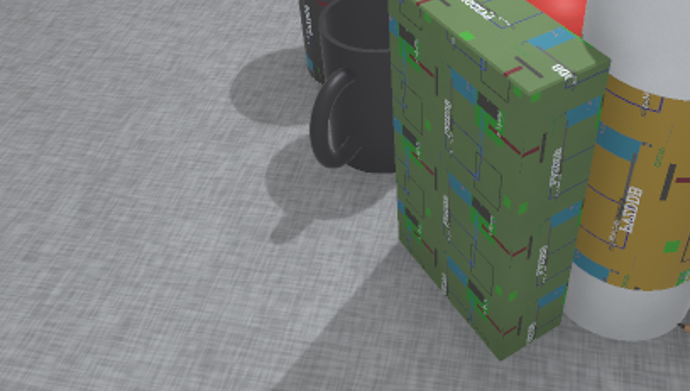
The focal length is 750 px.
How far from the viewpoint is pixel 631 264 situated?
12.58 inches

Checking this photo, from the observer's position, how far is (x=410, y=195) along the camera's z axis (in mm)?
374

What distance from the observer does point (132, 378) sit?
0.373 m

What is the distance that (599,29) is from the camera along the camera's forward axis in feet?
0.861

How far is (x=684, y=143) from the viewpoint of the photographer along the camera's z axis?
0.872 feet

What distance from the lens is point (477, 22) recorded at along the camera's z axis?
273mm

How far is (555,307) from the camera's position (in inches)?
13.90

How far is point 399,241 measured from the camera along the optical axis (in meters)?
0.416

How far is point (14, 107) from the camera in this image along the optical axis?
528mm
